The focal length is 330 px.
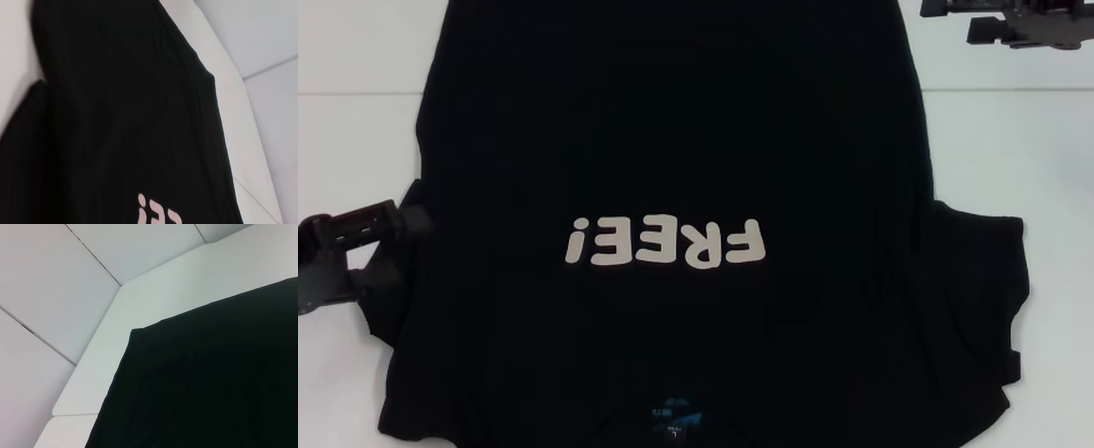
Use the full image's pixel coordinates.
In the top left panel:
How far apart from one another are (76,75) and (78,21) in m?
0.085

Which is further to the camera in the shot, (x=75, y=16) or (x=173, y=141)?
(x=173, y=141)

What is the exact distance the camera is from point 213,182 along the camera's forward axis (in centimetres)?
56.2

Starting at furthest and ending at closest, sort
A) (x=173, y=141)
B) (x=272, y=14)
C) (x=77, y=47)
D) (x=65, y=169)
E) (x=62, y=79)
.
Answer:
(x=272, y=14) → (x=173, y=141) → (x=77, y=47) → (x=62, y=79) → (x=65, y=169)

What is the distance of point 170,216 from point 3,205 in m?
0.228

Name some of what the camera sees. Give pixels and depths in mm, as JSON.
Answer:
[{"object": "shirt", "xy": [123, 126], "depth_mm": 372}]

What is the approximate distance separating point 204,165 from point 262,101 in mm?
694

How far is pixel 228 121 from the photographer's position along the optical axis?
32.14 inches

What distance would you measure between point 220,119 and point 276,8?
505 mm

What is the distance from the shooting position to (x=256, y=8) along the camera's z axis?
104.5 centimetres

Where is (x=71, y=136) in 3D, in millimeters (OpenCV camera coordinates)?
(-62, 19, 267)

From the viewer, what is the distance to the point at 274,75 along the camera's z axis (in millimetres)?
1189

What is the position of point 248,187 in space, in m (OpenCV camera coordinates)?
(0.225, 0.171, 0.757)

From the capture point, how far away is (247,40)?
3.710 feet

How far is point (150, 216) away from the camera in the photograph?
1.166 ft

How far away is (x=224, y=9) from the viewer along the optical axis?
3.439ft

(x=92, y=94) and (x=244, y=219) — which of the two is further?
(x=244, y=219)

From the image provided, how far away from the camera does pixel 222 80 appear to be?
938mm
